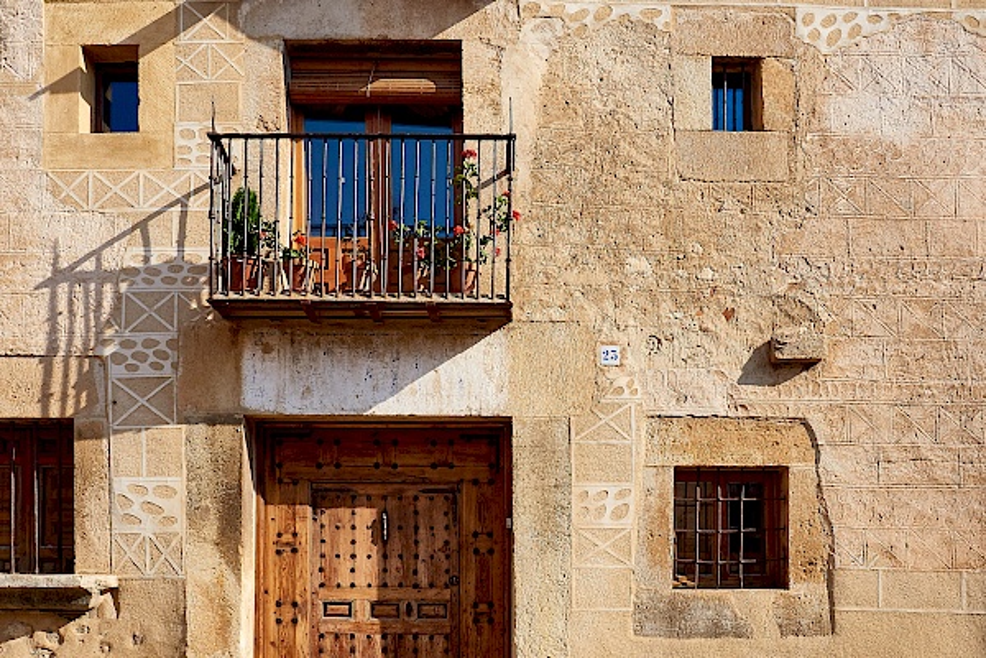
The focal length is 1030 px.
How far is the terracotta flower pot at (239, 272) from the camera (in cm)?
573.8
